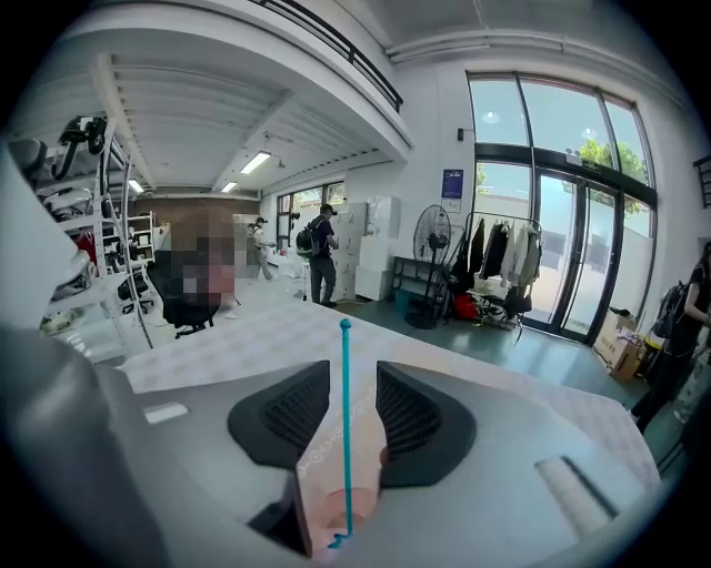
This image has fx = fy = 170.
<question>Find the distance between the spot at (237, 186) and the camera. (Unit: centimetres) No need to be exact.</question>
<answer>around 420 cm</answer>
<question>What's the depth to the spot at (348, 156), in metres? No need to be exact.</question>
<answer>around 2.89 m</answer>
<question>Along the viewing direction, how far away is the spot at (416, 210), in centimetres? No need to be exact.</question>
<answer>around 246 cm</answer>
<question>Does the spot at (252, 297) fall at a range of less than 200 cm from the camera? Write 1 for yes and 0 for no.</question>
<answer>0</answer>
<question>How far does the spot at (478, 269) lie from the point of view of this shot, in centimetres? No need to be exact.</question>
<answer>around 199 cm</answer>
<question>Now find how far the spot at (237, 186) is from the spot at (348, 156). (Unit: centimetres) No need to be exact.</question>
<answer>around 384 cm</answer>
